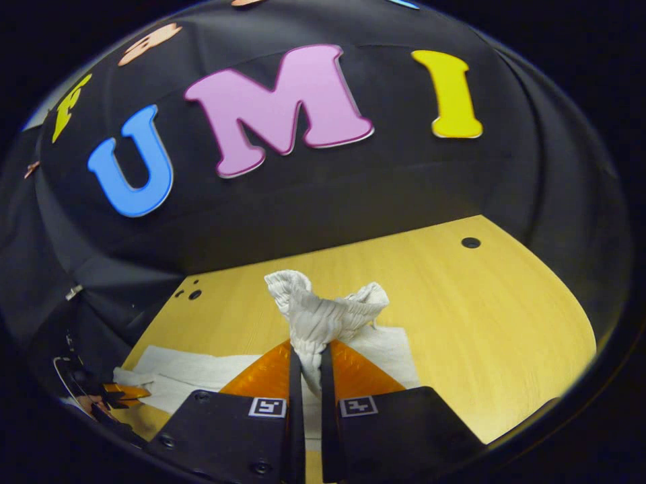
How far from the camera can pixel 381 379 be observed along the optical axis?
3.06 inches

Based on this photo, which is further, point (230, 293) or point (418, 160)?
point (230, 293)

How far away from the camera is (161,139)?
13.56 inches

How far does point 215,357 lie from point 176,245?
1.361 ft

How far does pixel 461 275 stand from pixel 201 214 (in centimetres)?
63.6

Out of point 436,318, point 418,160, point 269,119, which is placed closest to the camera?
point 436,318

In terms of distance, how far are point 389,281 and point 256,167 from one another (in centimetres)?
40.1

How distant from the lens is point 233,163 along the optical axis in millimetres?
420

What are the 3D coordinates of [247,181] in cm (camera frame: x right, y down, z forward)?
(-17.2, -15.9, 45.5)

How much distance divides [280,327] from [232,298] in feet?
0.674

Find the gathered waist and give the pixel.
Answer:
[324,312]

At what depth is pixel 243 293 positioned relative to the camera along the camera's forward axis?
52.4 cm

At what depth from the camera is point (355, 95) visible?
34.2 centimetres

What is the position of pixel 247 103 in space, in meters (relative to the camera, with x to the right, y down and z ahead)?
(-0.147, -0.329, 0.336)

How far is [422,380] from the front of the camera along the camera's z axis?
21.2cm

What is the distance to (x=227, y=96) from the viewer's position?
0.317 metres

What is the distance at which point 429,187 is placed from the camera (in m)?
0.486

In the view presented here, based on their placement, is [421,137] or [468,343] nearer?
[468,343]
